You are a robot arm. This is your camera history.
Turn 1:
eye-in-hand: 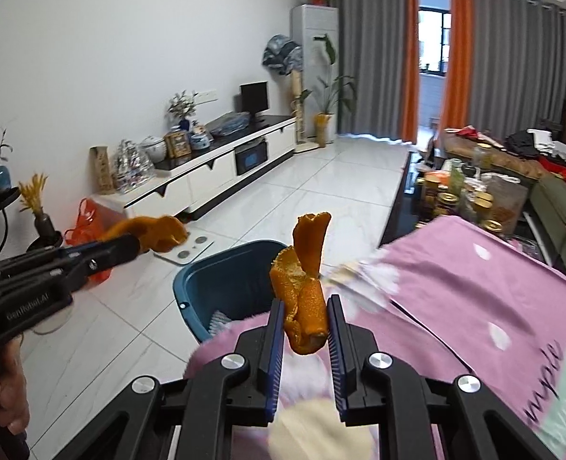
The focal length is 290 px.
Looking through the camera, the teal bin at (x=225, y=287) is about 49.5 centimetres away.
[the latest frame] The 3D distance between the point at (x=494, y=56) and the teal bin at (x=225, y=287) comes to 387.3 centimetres.
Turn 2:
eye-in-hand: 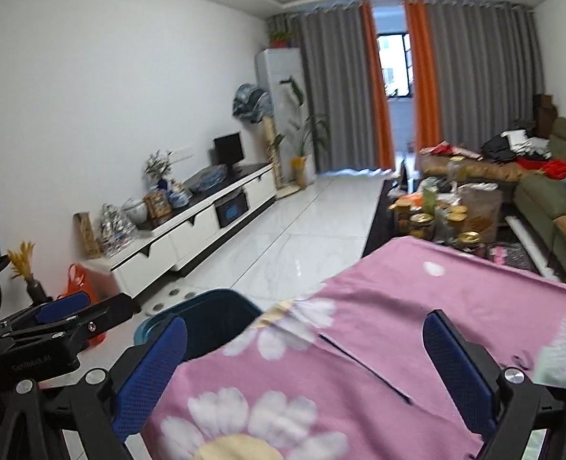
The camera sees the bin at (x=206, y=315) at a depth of 49.2 centimetres.
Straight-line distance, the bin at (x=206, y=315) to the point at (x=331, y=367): 30.0 centimetres.
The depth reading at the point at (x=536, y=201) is 138.7 centimetres.
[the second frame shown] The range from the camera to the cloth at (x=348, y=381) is 23.5 centimetres.
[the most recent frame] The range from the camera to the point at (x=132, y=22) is 165.8 centimetres.
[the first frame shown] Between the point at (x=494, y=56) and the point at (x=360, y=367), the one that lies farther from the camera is the point at (x=494, y=56).
